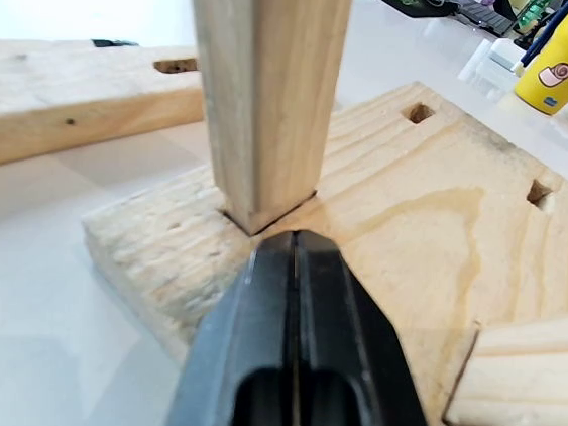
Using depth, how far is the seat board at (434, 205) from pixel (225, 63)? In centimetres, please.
10.6 centimetres.
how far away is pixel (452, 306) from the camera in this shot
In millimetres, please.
104 millimetres.
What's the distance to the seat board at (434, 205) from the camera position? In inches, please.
5.3 inches.
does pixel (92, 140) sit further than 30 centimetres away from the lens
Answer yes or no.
No.
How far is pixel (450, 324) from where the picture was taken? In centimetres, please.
9.9 centimetres.
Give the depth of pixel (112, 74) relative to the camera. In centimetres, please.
14.9 centimetres.
